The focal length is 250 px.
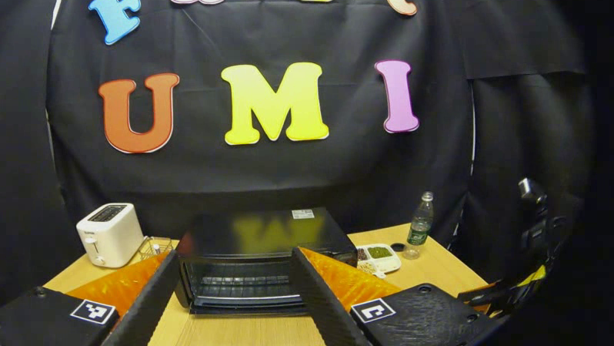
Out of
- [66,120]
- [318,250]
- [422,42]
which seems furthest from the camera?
[422,42]

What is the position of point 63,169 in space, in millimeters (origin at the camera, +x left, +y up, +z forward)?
(861, -15, 560)

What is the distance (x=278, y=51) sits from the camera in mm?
688

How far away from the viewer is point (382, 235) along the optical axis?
0.748 metres

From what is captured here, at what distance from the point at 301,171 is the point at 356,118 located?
265 mm

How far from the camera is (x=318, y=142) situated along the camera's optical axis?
0.766 meters

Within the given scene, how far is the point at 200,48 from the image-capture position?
623mm

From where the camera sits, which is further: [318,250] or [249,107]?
[249,107]

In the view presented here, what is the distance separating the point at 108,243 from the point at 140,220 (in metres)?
0.256

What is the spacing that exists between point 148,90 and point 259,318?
780 mm

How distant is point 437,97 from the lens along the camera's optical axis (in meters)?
0.830

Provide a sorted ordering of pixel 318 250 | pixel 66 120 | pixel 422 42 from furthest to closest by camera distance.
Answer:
pixel 422 42 > pixel 66 120 > pixel 318 250

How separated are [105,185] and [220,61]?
24.40 inches

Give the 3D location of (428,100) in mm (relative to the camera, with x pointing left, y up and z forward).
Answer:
(-489, 285, 827)

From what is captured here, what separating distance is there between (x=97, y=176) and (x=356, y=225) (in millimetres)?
940

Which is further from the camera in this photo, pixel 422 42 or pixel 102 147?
pixel 422 42

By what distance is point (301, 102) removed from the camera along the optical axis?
735 mm

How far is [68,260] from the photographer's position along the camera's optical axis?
557 mm

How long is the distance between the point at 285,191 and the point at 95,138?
0.676m

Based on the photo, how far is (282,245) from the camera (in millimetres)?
406

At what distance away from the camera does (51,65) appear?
1.411 feet

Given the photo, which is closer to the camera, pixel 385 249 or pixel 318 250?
pixel 318 250

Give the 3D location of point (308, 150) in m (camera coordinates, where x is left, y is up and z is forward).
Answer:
(-0.005, 0.078, 0.762)
